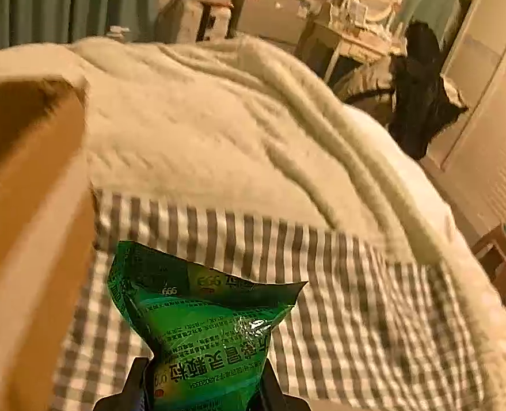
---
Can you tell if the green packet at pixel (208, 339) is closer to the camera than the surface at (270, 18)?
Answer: yep
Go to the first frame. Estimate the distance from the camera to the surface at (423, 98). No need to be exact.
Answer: ~158 cm
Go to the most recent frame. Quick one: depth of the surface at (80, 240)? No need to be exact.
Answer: ~19 cm
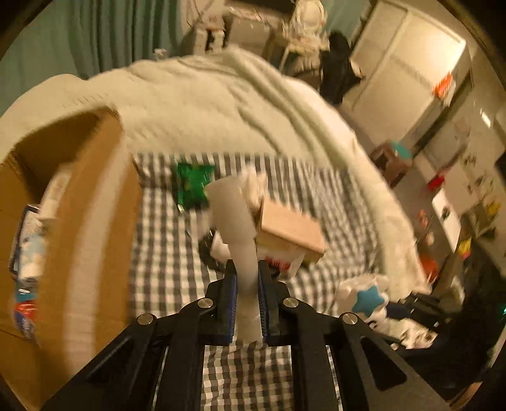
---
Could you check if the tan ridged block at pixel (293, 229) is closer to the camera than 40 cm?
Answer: yep
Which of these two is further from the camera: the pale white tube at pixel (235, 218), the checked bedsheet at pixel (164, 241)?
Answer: the checked bedsheet
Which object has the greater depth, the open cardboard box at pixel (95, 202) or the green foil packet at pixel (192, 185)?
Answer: the green foil packet
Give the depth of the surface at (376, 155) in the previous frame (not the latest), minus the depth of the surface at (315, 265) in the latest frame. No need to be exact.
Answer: 27 cm
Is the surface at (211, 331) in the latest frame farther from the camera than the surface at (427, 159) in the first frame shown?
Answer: nope
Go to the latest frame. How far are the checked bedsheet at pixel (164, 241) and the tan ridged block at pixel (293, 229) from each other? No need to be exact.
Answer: ~18 cm
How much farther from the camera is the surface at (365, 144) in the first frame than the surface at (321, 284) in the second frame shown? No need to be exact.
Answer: 29 cm
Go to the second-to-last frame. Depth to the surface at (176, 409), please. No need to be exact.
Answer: ~9 cm
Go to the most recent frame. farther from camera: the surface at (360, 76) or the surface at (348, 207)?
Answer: the surface at (360, 76)
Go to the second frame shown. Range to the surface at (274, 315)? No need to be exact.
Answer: ~8 cm
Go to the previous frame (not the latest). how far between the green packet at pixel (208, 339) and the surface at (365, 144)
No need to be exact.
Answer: ~51 cm
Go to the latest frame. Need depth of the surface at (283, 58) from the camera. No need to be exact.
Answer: ~150 cm
